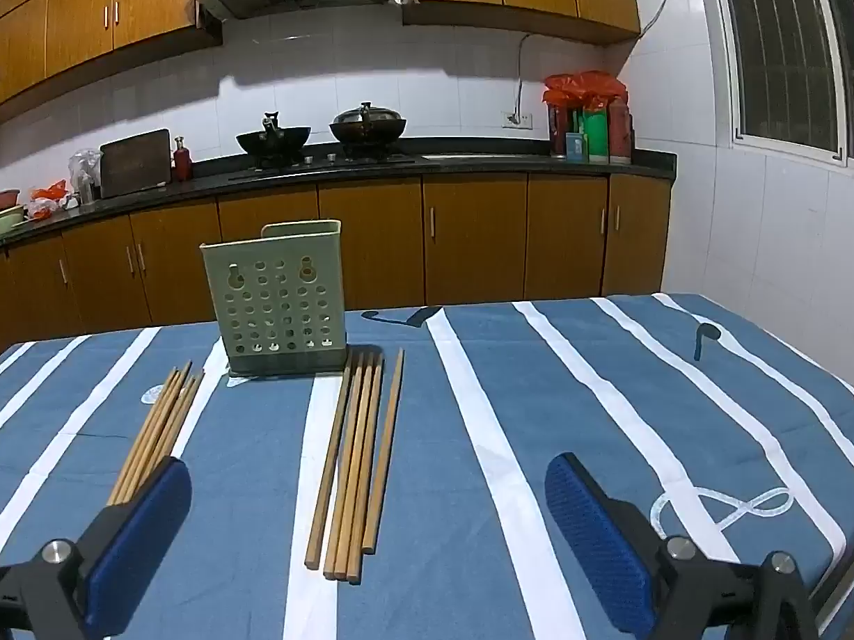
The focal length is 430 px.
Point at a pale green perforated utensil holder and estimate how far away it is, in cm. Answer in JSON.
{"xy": [278, 285], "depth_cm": 40.2}
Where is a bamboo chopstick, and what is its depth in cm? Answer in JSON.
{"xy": [398, 376], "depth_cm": 42.3}
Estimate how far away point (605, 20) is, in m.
1.351
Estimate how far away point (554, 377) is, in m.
0.406
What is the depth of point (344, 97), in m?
1.845
